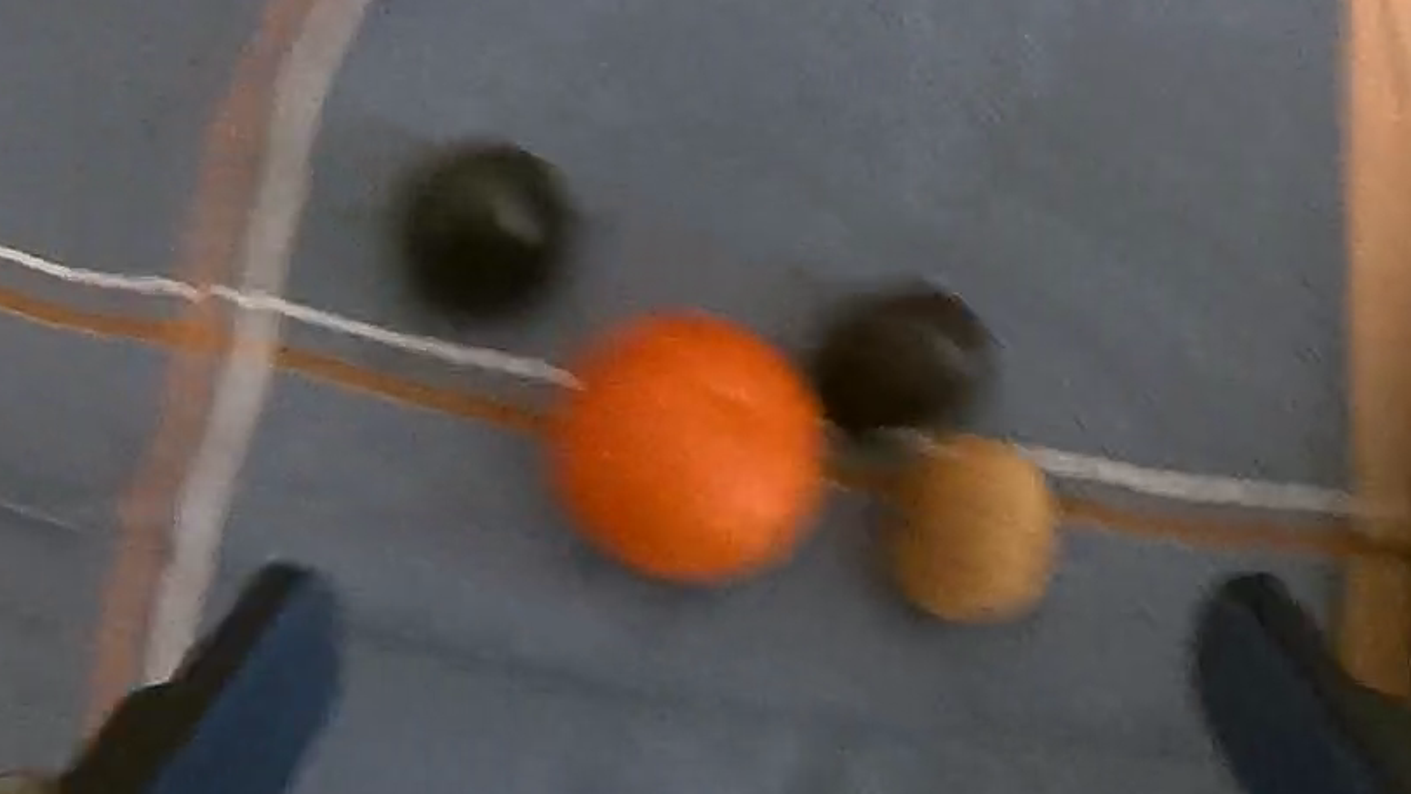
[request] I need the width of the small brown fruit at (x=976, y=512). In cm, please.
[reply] 2.3 cm
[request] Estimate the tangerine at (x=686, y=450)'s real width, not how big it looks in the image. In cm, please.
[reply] 3.5 cm
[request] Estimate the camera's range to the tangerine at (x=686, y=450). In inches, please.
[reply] 5.2 in
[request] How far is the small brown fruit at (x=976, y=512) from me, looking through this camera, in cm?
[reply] 14.0 cm
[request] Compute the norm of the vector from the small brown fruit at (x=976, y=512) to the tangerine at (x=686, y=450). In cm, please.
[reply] 4.1 cm
